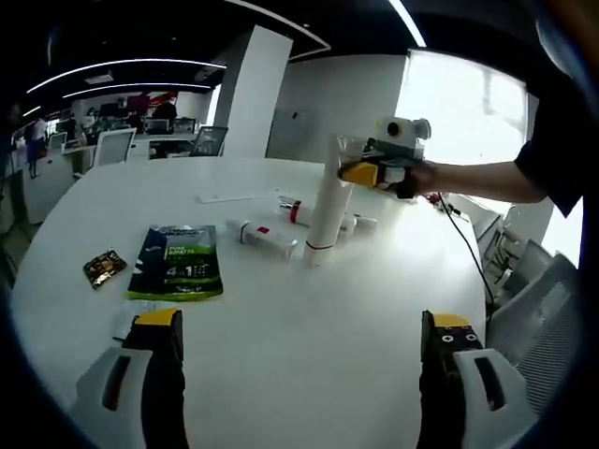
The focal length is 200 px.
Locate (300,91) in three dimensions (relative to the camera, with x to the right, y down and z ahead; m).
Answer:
(-0.049, -2.440, 3.040)

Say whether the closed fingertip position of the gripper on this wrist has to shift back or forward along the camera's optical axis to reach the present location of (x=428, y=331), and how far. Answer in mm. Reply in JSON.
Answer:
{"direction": "back", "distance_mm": 47}

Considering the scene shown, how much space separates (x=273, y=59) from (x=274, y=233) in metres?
3.166

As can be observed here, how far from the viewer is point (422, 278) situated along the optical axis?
0.304 meters

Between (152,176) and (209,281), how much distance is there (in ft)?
1.680

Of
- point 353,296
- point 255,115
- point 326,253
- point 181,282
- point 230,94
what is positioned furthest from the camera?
point 255,115

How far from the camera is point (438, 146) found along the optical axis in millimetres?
1826

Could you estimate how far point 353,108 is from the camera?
8.113 ft

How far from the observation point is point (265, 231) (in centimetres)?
28.7

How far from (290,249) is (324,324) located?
119mm

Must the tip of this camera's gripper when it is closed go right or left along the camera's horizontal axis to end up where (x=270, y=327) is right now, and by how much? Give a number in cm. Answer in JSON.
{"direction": "left", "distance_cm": 2.9}

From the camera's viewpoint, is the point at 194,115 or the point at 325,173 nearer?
the point at 325,173

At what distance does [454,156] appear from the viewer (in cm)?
170.8

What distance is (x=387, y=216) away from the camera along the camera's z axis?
58.7 cm

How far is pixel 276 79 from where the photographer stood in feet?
7.902

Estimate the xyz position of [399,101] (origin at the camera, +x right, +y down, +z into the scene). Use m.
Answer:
(1.255, -1.611, 2.006)

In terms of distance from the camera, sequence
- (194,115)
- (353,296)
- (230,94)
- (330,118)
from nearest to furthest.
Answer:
(353,296) < (230,94) < (330,118) < (194,115)

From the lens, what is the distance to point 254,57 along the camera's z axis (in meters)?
2.004

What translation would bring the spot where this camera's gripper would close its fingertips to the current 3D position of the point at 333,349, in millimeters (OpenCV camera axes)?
(32, 71, 38)

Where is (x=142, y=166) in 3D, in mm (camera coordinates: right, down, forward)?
(-624, -222, 555)

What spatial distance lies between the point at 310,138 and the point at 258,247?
316.2cm

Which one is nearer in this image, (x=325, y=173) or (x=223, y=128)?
(x=325, y=173)

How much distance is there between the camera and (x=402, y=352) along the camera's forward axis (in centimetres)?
16.3

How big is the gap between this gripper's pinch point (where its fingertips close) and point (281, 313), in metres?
0.083

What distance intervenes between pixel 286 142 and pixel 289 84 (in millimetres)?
1312

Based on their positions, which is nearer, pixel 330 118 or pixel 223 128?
pixel 223 128

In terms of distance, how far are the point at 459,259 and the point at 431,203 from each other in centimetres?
90.5
